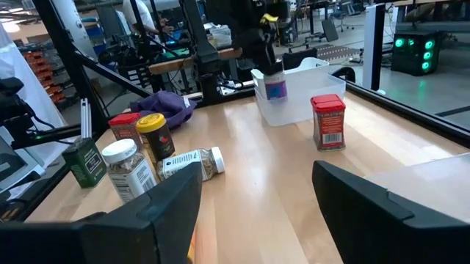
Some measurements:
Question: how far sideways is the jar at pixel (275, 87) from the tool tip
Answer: right by 7.4 cm

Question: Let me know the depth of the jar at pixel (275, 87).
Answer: approx. 49.9 cm

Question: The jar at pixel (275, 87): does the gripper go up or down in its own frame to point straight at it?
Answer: down

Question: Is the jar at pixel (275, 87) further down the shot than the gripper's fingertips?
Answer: no

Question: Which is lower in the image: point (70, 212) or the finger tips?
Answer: point (70, 212)

